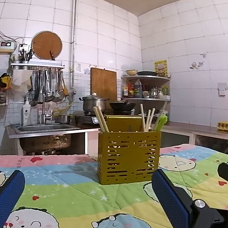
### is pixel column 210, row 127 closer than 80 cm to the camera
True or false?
false

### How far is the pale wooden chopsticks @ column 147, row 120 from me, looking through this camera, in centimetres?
46.2 cm

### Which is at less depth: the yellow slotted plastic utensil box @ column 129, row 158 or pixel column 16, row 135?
the yellow slotted plastic utensil box @ column 129, row 158

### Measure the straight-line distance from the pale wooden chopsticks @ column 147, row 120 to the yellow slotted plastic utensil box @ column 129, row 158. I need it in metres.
0.148 m

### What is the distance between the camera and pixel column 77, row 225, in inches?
7.5 in

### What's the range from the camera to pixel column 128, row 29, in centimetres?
243.2 cm

